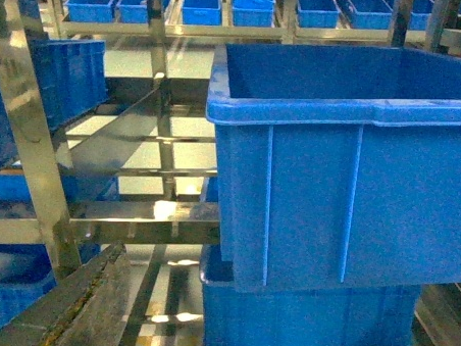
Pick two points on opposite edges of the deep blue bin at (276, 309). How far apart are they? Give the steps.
True span ≈ 39.7 cm
Edge pixels: (203, 297), (410, 332)
Span in the image = √((410 - 203)² + (332 - 297)²) = 210 px
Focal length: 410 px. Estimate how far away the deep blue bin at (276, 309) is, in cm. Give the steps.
Depth = focal length · true span / span in the image = 410 · 39.7 / 210 = 77.5 cm
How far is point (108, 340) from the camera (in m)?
0.088
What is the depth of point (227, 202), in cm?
33.7
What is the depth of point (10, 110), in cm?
40.9
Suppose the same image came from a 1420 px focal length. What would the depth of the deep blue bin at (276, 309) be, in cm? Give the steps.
Depth = focal length · true span / span in the image = 1420 · 39.7 / 210 = 268.4 cm
